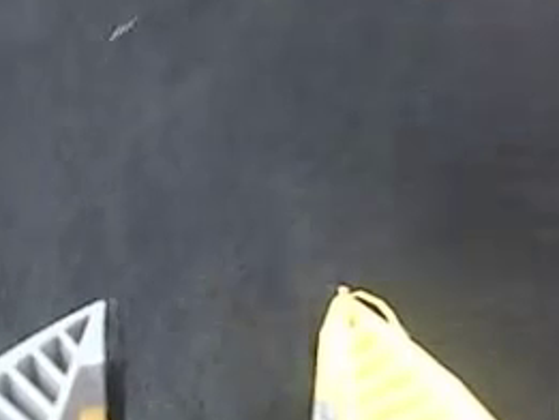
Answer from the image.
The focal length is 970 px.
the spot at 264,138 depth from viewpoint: 18.7 cm
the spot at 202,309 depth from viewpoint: 18.7 cm
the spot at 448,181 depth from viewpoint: 18.3 cm
